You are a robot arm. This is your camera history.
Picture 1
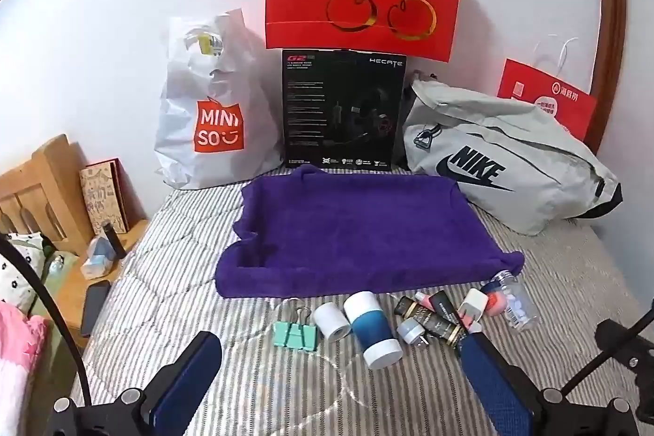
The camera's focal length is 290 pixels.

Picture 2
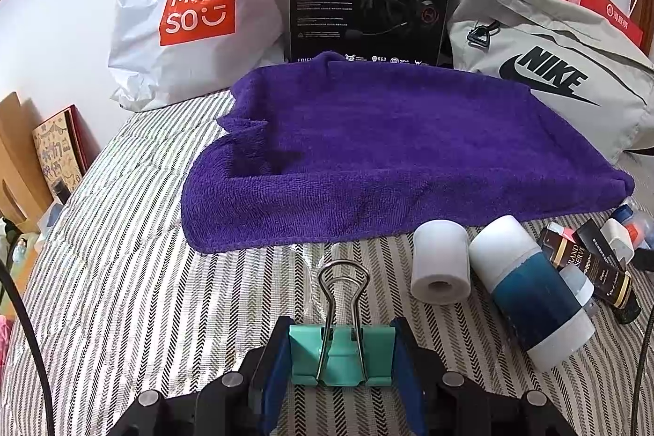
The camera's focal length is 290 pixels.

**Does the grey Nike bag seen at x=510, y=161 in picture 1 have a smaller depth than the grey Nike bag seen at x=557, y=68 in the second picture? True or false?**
False.

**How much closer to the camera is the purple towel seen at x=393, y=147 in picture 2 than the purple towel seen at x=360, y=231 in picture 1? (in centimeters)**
19.7 cm.

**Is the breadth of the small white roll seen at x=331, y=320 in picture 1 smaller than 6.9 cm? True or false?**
True.

